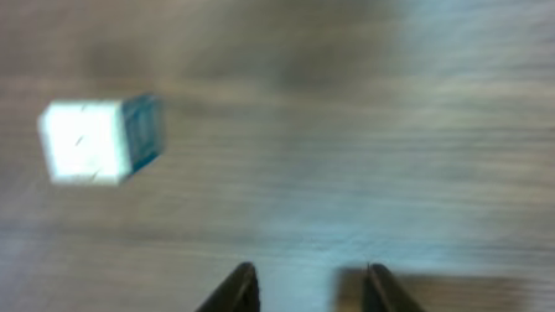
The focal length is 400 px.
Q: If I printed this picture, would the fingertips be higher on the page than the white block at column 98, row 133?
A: No
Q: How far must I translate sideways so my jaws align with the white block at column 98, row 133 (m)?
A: Left by 0.080 meters
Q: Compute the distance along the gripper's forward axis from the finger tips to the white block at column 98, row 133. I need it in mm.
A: Around 67 millimeters
